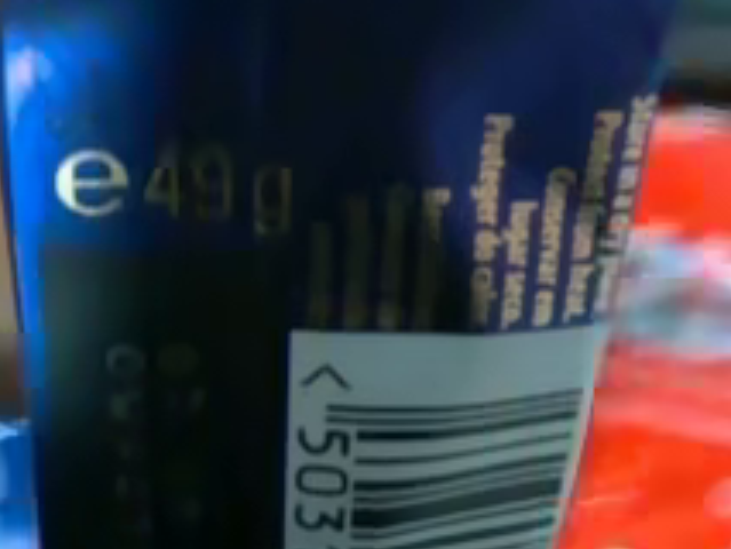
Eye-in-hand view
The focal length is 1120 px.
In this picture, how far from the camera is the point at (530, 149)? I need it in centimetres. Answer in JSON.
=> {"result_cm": 5.4}
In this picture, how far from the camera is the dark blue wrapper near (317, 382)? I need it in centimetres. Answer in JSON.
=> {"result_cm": 5.6}
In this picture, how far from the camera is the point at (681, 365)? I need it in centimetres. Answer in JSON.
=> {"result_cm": 19.0}
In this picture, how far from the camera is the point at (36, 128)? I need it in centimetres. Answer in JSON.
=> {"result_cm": 5.2}
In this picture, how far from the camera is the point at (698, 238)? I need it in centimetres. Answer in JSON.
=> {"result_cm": 19.5}
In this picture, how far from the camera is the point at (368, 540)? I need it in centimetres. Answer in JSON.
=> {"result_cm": 6.0}
